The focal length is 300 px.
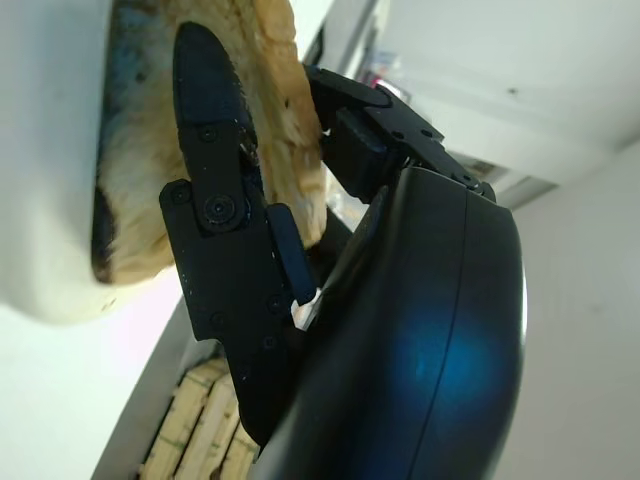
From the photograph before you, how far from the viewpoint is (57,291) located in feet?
0.325

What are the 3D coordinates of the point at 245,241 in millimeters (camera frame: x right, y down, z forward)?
(-16, 1, 75)

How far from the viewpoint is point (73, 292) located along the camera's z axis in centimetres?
10.5

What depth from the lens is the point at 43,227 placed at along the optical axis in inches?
3.46

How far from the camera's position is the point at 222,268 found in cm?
7.4

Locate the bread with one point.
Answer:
[275,109]

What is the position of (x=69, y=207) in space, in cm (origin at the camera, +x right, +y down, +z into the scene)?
(-7.5, -0.9, 9.3)

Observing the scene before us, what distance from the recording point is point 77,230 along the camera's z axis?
3.87 inches

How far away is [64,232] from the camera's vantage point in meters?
0.094

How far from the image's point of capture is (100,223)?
0.345 feet

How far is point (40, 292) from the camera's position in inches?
3.74
